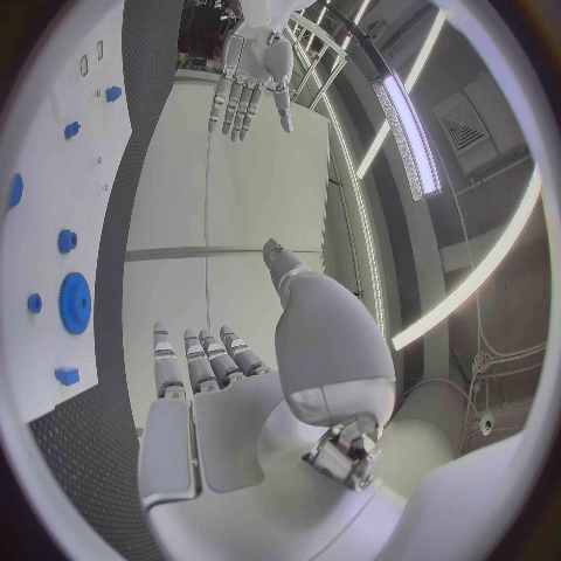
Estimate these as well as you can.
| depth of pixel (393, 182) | 55 inches |
